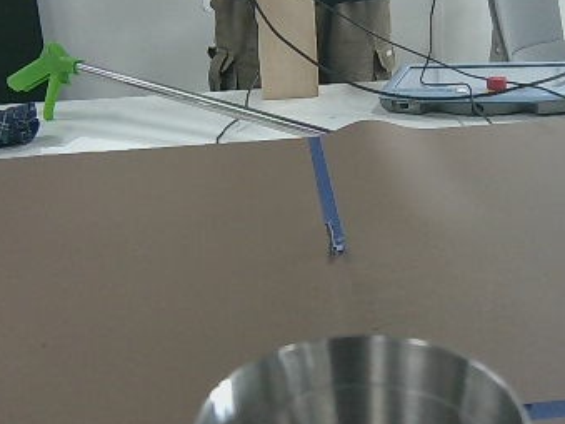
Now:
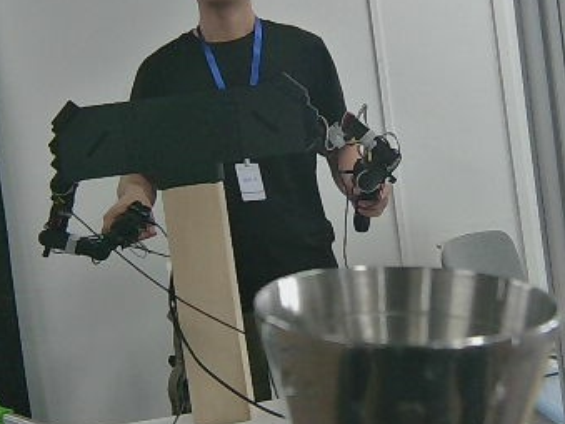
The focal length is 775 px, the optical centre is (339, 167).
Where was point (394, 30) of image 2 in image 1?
out of view
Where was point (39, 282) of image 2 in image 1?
out of view
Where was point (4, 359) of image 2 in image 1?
[25, 48]
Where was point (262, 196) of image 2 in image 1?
out of view
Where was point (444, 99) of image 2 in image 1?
out of view
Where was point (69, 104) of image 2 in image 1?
out of view
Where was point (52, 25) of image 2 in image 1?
out of view
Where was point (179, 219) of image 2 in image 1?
out of view
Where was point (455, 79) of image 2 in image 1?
out of view
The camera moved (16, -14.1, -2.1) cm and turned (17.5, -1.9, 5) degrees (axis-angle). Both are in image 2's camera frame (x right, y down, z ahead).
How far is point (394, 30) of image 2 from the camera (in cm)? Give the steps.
In image 1: out of view, so can't triangulate
Estimated depth ≈ 259.9 cm
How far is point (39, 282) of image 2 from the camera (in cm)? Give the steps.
In image 1: out of view, so can't triangulate
Estimated depth ≈ 246.8 cm
